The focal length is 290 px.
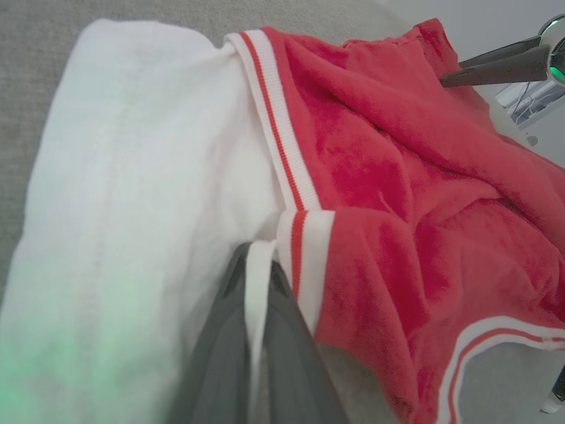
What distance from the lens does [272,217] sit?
10.5 cm

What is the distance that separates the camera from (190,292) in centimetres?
8.1

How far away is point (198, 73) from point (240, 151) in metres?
0.031

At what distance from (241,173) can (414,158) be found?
0.355ft

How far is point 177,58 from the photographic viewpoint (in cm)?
9.5

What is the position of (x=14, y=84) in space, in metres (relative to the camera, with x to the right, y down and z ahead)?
(-0.076, -0.036, 0.074)

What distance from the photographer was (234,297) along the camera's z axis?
0.074 metres

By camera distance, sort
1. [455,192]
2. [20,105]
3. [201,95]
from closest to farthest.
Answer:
[20,105] < [201,95] < [455,192]

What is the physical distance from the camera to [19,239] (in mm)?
63

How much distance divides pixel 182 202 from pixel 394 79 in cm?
15.9

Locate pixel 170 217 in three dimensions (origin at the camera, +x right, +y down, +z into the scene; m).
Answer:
(-0.032, 0.002, 0.081)

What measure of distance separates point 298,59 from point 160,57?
0.057m

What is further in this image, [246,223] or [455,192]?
[455,192]

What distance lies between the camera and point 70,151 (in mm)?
74

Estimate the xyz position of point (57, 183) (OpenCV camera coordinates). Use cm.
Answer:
(-5.8, -0.7, 7.0)

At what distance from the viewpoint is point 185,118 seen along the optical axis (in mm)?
94

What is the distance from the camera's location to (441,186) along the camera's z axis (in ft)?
0.554

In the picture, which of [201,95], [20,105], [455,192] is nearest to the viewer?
[20,105]

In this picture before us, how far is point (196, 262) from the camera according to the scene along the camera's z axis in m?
0.084

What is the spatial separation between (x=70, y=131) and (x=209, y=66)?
5.1cm

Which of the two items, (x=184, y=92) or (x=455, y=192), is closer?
(x=184, y=92)

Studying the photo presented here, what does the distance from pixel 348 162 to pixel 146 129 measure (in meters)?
0.080
